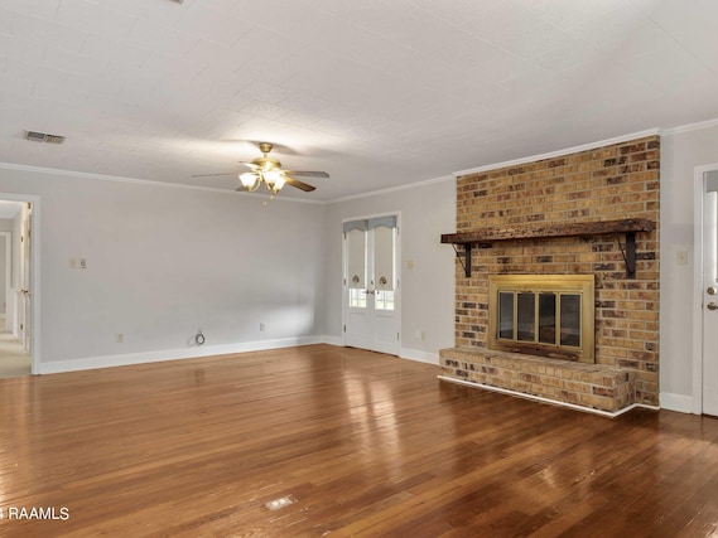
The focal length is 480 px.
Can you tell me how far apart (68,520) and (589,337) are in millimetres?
4309

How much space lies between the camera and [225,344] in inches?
283

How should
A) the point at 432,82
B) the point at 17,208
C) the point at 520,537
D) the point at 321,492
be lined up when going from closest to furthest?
the point at 520,537
the point at 321,492
the point at 432,82
the point at 17,208

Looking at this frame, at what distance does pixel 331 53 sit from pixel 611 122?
256 cm

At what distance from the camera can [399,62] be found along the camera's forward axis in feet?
9.42

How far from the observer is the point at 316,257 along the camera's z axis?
8245 mm

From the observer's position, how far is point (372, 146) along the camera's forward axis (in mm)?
4749

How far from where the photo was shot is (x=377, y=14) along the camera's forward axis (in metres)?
2.34

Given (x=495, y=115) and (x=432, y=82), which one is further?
(x=495, y=115)

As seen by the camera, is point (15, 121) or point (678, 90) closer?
point (678, 90)

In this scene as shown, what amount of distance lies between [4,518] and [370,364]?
14.5 ft

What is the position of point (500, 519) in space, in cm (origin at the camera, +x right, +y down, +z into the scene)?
(68, 121, 231)

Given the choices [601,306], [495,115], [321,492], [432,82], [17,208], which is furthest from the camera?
[17,208]

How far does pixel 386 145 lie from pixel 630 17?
2567 mm

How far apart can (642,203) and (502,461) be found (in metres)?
2.77

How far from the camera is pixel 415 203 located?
263 inches

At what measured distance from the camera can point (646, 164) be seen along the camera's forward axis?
429 cm

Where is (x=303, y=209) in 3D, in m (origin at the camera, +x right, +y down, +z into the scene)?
(-0.93, -0.99, 8.08)

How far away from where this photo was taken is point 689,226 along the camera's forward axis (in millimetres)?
4106

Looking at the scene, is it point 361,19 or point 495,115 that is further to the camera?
point 495,115

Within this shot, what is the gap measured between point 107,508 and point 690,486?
10.2 feet

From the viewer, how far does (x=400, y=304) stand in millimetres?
6869

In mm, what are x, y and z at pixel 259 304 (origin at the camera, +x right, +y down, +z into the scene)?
(-1563, 553, 7561)
